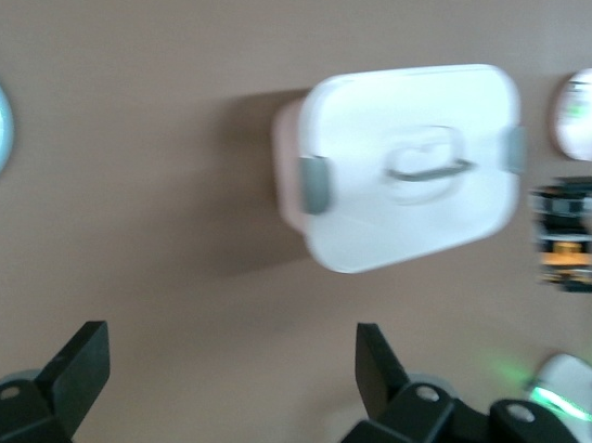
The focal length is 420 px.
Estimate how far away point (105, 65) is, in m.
0.520
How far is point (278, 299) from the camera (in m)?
0.657
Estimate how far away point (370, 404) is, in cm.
12.8
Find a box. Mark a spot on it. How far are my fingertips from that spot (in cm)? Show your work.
Where the fingertips would meet: at (231, 346), depth ~ 16.4 cm
Box: at (401, 167), depth ~ 51.6 cm
Forward = object depth - fingertip depth = 51.6 - 16.4 = 35.2 cm
Right of the fingertips ~ 18.7 cm
Down from the fingertips ~ -8.7 cm
Straight-line distance = sqrt(forward**2 + right**2 + down**2) = sqrt(35.2**2 + 18.7**2 + (-8.7)**2) = 40.8 cm
